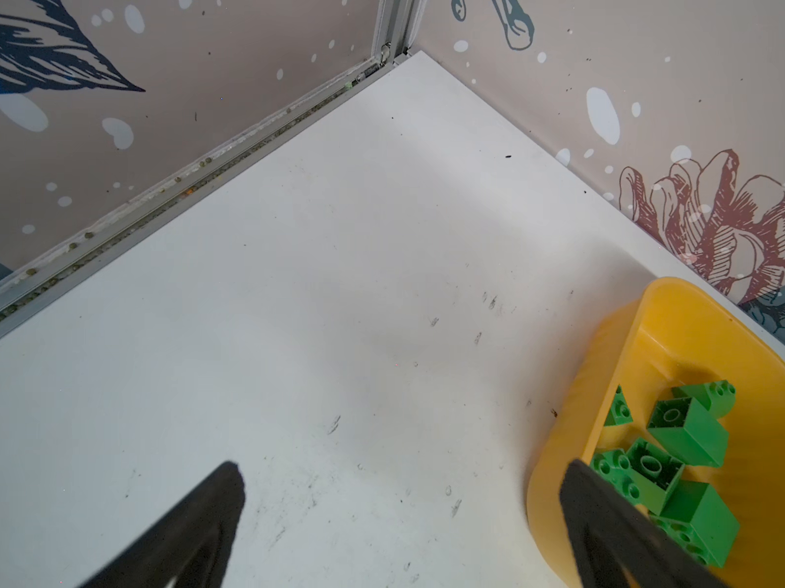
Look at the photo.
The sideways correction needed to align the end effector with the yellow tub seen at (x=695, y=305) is 257 millimetres right.
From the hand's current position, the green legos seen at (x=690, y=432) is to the right.
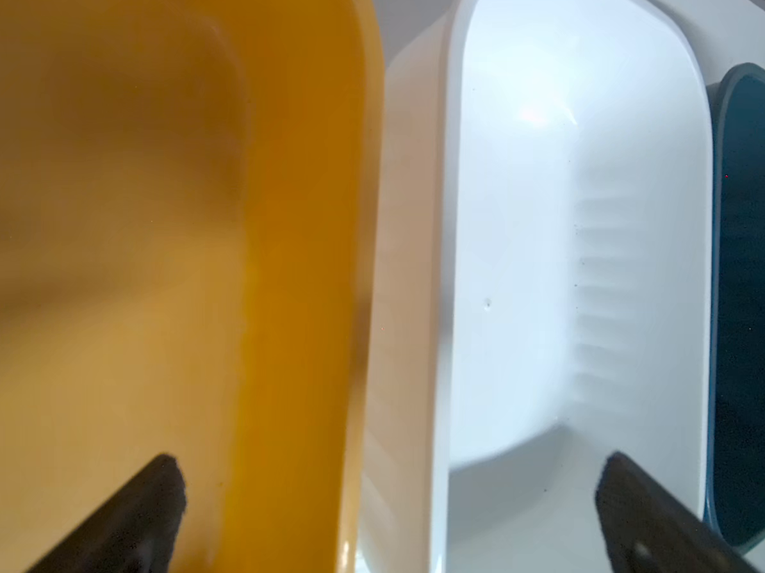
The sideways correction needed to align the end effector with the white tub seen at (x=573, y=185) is 108 millimetres right.
